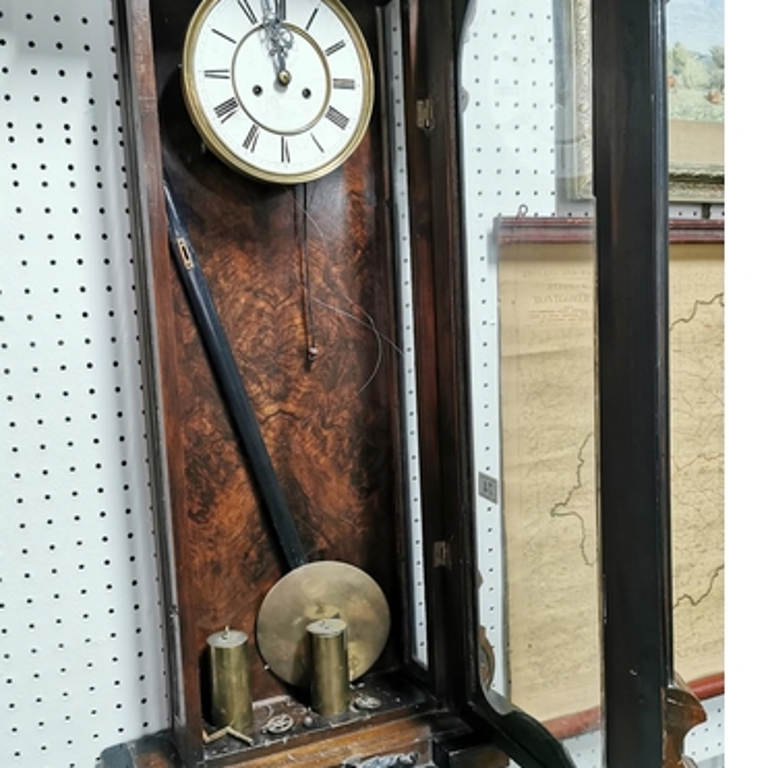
Estimate the camera's range to the clock hand at column 276, row 38.
93.4cm.
Where along the depth axis is the spot at column 203, row 40, counting from the camera?
90.9cm.
I'd like the distance from the camera to the roman numeral dial at column 278, row 77.
93.0cm.
